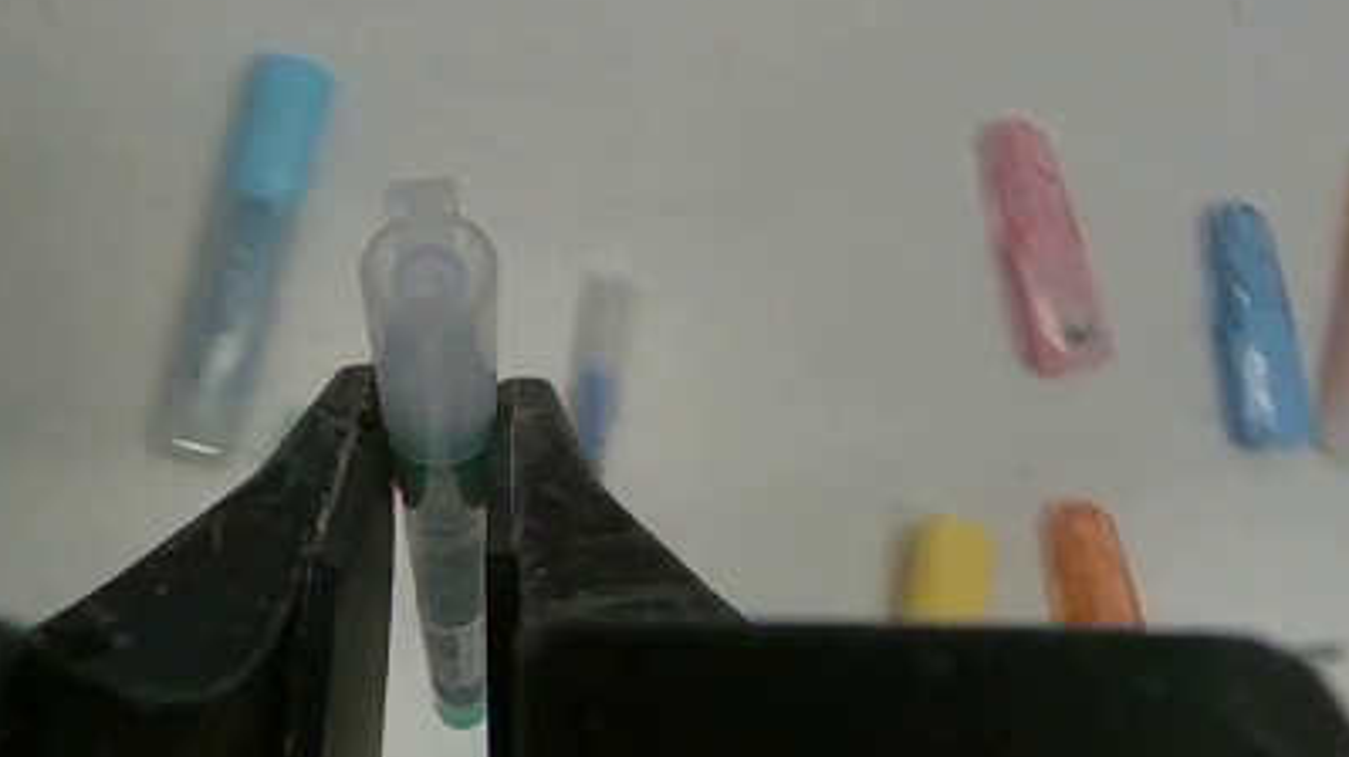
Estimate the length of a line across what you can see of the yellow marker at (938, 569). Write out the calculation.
True size ≈ 2.8 cm
Opposite edges: (900, 565), (991, 576)
Apparent size = √((991 - 900)² + (576 - 565)²) = 92 px
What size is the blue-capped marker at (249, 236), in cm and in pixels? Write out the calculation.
True size ≈ 11.5 cm
Opposite edges: (192, 459), (296, 60)
Apparent size = √((296 - 192)² + (459 - 60)²) = 412 px
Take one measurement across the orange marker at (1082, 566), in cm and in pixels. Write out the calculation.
True size ≈ 2.5 cm
Opposite edges: (1045, 573), (1125, 559)
Apparent size = √((1125 - 1045)² + (573 - 559)²) = 81 px
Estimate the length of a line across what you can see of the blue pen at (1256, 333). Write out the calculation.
True size ≈ 8.4 cm
Opposite edges: (1237, 204), (1274, 448)
Apparent size = √((1274 - 1237)² + (448 - 204)²) = 247 px
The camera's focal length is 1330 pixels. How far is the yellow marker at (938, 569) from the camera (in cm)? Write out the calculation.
Distance from the camera = focal length × true size / apparent size = 1330 × 2.8 / 92 = 40.5 cm
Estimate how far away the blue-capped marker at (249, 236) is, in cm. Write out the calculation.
Distance from the camera = focal length × true size / apparent size = 1330 × 11.5 / 412 = 37.1 cm
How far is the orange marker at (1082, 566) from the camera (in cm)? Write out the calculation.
Distance from the camera = focal length × true size / apparent size = 1330 × 2.5 / 81 = 41.0 cm
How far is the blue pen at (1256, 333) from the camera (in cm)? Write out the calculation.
Distance from the camera = focal length × true size / apparent size = 1330 × 8.4 / 247 = 45.2 cm
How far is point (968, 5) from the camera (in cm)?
46.0
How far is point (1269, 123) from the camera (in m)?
0.484
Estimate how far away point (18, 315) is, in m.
0.362
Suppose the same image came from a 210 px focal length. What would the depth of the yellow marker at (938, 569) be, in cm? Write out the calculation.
Distance from the camera = focal length × true size / apparent size = 210 × 2.8 / 92 = 6.4 cm
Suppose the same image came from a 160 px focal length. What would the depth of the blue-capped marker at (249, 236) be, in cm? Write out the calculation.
Distance from the camera = focal length × true size / apparent size = 160 × 11.5 / 412 = 4.5 cm
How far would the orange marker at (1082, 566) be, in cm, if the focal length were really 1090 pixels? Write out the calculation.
Distance from the camera = focal length × true size / apparent size = 1090 × 2.5 / 81 = 33.6 cm
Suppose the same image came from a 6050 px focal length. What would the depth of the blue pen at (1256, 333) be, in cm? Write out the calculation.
Distance from the camera = focal length × true size / apparent size = 6050 × 8.4 / 247 = 205.7 cm
